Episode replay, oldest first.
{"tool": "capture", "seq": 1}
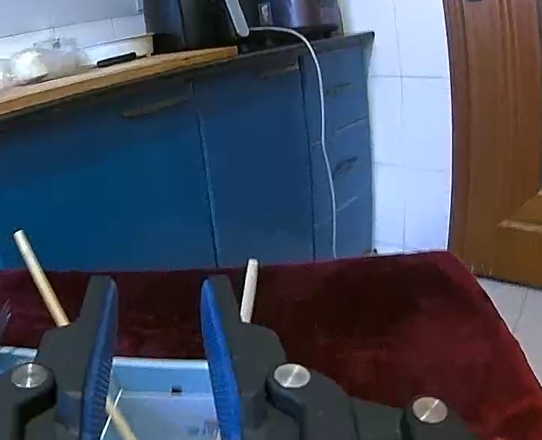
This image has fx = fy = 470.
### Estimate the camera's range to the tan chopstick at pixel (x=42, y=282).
216 millimeters from the camera.

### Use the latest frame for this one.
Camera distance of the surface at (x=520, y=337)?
1151 millimeters or so.

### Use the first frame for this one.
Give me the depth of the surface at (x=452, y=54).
I'd estimate 1229 millimeters.

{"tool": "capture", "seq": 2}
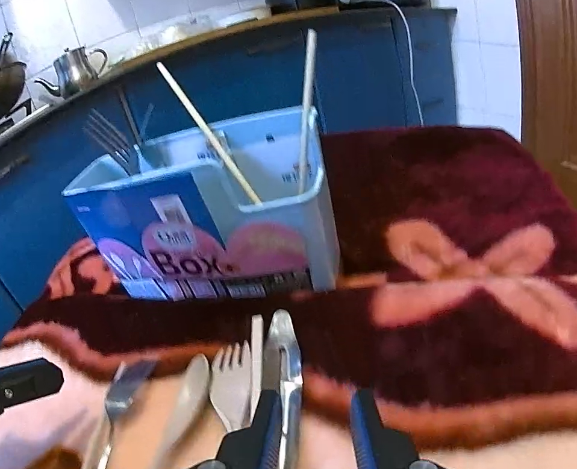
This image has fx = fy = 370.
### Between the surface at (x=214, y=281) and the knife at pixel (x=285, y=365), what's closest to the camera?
The knife at pixel (x=285, y=365) is closest.

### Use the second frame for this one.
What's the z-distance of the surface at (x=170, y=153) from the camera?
Somewhere near 272 millimeters.

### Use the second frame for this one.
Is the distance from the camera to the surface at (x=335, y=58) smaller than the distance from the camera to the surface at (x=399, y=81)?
yes

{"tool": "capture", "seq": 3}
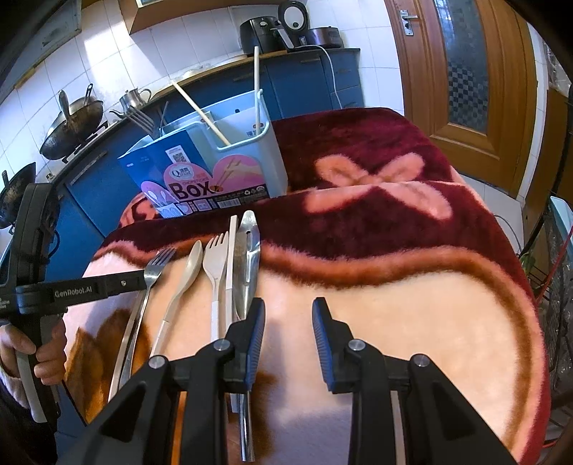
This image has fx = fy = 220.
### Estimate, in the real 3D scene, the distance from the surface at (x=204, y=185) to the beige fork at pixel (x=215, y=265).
Around 95 millimeters.

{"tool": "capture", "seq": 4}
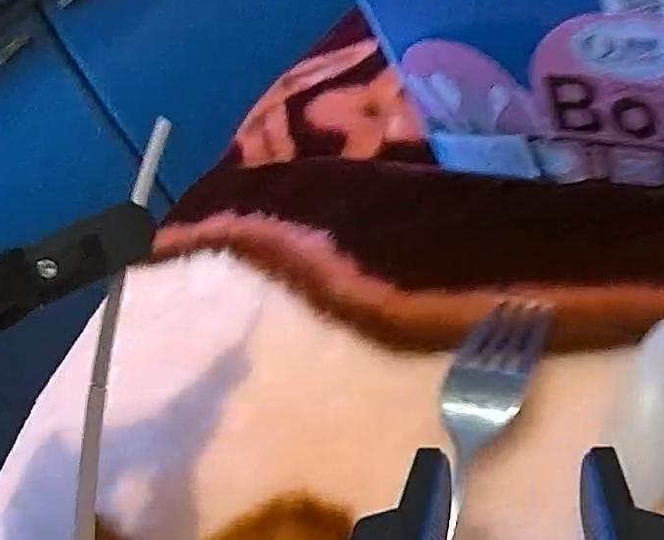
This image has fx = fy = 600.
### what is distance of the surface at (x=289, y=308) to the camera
About 235 millimeters.

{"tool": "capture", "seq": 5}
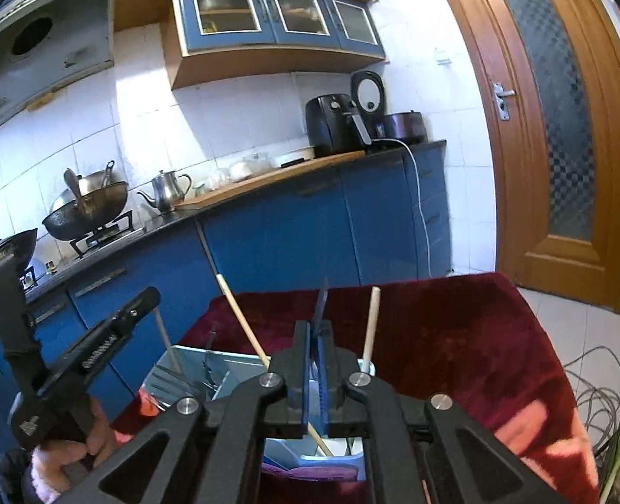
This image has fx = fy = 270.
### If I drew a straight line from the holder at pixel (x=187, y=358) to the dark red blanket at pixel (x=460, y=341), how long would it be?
Roughly 309 millimeters.

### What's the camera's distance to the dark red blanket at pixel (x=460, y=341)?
It's roughly 277 millimeters from the lens.

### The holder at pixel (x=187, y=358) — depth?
Close to 222 millimeters.

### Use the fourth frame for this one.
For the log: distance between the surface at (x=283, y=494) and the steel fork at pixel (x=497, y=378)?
Somewhere around 78 millimeters.

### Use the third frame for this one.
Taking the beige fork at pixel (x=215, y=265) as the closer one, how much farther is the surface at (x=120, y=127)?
About 255 millimeters further away.

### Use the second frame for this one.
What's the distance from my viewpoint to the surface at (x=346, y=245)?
Roughly 299 millimeters.

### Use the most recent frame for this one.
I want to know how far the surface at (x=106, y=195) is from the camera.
Maybe 553 millimeters.

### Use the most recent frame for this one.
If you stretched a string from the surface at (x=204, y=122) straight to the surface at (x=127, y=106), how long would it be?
That's roughly 363 millimeters.

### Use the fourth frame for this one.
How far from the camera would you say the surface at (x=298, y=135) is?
360 millimeters from the camera.

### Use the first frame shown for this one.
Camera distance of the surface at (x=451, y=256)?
Its depth is about 487 millimeters.

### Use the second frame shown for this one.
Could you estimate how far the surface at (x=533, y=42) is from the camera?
967 millimeters from the camera.

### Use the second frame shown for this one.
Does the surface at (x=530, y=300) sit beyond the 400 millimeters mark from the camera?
no

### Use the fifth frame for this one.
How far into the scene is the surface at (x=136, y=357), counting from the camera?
Depth: 536 millimeters.

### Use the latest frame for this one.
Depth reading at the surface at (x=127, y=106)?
About 787 millimeters from the camera.

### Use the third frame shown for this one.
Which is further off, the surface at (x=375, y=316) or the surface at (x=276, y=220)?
The surface at (x=276, y=220), it's more distant.

